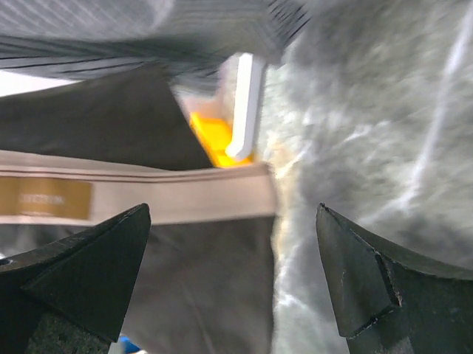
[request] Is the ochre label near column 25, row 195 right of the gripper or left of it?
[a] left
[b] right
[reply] a
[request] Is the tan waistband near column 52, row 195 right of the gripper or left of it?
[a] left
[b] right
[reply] a
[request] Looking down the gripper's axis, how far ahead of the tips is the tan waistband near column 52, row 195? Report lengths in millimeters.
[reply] 19 mm
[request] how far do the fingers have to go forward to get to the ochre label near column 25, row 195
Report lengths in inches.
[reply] 0.7 in
